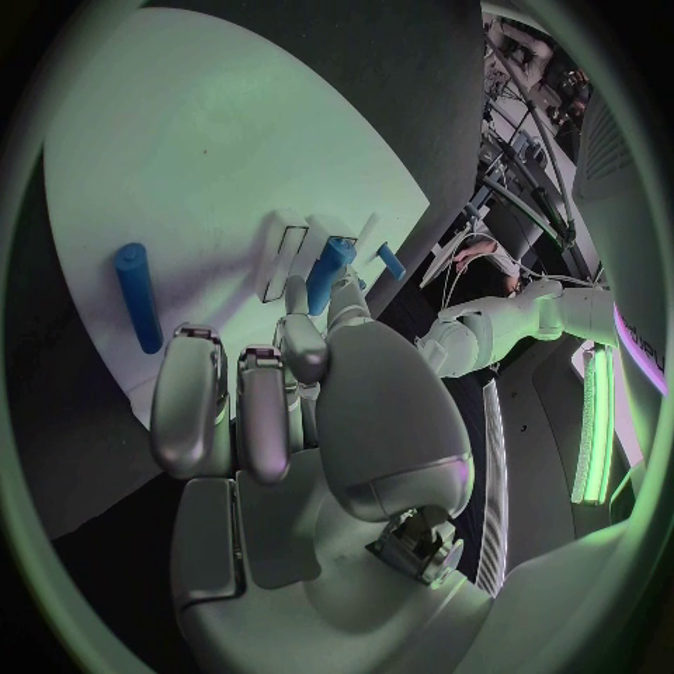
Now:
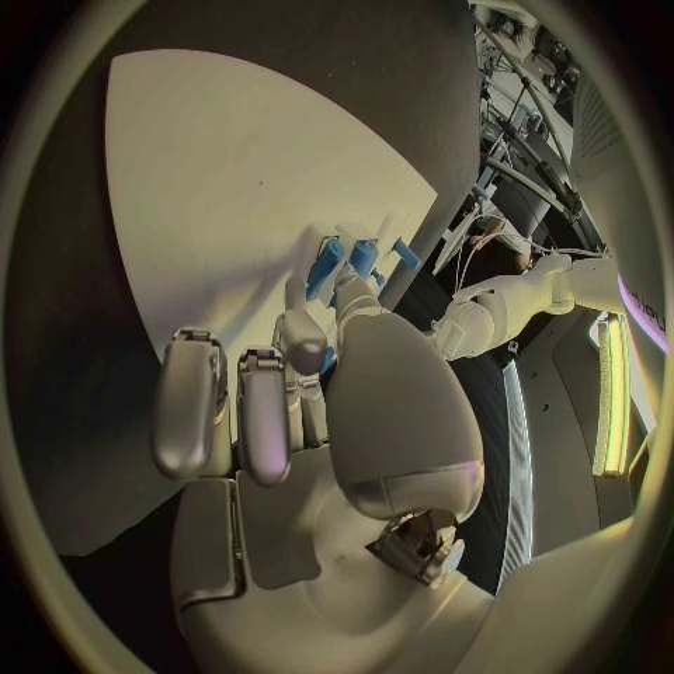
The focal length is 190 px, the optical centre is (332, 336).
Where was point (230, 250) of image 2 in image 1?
[172, 232]
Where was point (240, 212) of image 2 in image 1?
[182, 187]
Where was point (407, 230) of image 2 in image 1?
[395, 237]
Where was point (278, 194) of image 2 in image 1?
[231, 168]
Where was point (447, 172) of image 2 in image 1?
[442, 181]
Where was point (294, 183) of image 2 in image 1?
[251, 156]
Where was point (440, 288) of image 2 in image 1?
[426, 303]
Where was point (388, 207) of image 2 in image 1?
[373, 205]
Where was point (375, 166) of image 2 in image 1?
[359, 154]
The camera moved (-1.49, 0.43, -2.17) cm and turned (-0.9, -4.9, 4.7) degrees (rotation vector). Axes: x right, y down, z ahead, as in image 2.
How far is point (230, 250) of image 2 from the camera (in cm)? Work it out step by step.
Same point in image 1: (172, 232)
Lens distortion: too large to triangulate
Depth by eye ≈ 9.0 cm
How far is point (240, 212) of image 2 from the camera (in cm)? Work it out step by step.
Same point in image 1: (182, 187)
Lens distortion: too large to triangulate
Depth by eye ≈ 8.0 cm
